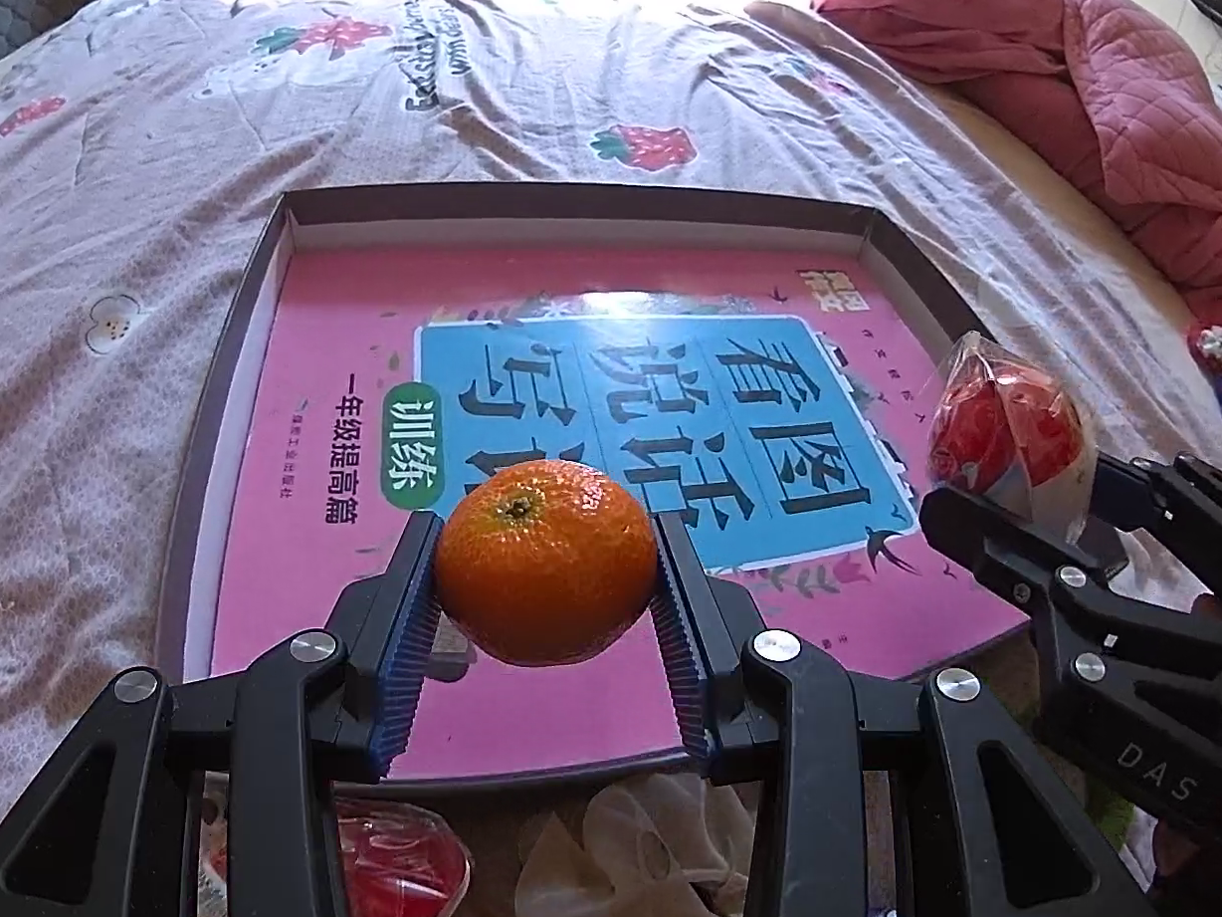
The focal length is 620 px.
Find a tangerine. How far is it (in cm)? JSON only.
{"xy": [547, 561], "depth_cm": 9.6}
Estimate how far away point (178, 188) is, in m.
0.282
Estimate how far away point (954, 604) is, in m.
0.164
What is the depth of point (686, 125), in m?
0.394
